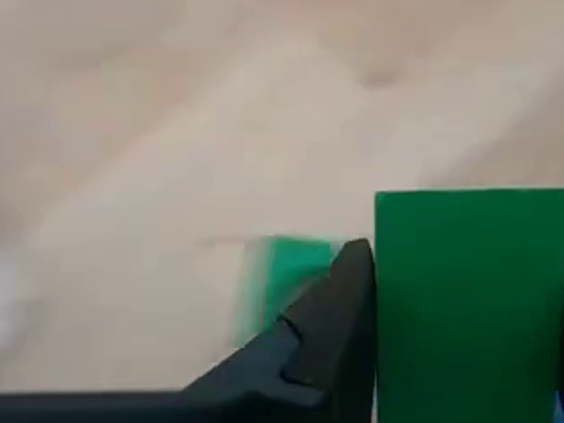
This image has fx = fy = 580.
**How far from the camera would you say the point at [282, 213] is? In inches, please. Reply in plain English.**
In this image, the depth of the point at [282, 213] is roughly 9.4 inches.

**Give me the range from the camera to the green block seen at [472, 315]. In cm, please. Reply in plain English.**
The depth of the green block seen at [472, 315] is 8.7 centimeters.

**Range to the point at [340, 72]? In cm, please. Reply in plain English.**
The camera is separated from the point at [340, 72] by 24.4 centimeters.

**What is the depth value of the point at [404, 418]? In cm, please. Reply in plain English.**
The point at [404, 418] has a depth from the camera of 9.3 centimeters.

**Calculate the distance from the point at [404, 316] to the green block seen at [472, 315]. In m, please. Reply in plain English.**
The straight-line distance between the point at [404, 316] and the green block seen at [472, 315] is 0.011 meters.

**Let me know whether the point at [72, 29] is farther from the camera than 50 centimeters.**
No

